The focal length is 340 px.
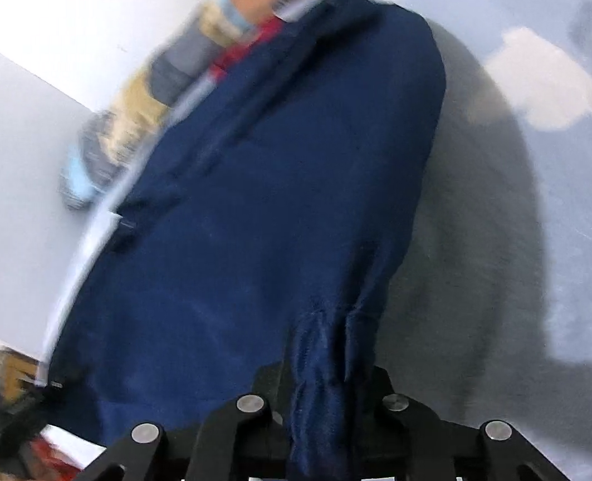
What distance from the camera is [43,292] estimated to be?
87.5cm

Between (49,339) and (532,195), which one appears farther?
(49,339)

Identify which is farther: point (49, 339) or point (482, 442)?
point (49, 339)

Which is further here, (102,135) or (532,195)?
(102,135)

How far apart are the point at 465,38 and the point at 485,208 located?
0.519 ft

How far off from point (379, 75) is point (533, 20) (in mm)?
134

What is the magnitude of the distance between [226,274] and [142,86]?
0.744 metres

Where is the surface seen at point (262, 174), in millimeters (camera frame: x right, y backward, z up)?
(-28, -276, 54)

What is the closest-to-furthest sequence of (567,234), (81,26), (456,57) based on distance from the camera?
(567,234)
(456,57)
(81,26)

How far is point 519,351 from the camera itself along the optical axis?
11.8 cm

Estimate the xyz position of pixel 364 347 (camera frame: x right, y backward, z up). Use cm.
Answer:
(1.8, -8.5, -2.8)

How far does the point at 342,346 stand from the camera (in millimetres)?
85

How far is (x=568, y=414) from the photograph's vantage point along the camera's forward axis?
91 mm

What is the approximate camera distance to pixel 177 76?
70.9 cm

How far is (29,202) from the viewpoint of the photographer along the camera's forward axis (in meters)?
0.935

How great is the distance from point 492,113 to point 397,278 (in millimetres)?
116

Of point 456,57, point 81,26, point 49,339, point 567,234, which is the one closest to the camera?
point 567,234

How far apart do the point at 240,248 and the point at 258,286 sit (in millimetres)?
43

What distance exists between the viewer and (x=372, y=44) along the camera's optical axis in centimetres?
25.8

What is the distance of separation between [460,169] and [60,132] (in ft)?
4.870

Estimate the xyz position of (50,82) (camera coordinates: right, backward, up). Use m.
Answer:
(-1.110, -1.134, 0.712)

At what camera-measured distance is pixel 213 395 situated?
20.7cm

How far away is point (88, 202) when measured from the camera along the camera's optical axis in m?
1.077
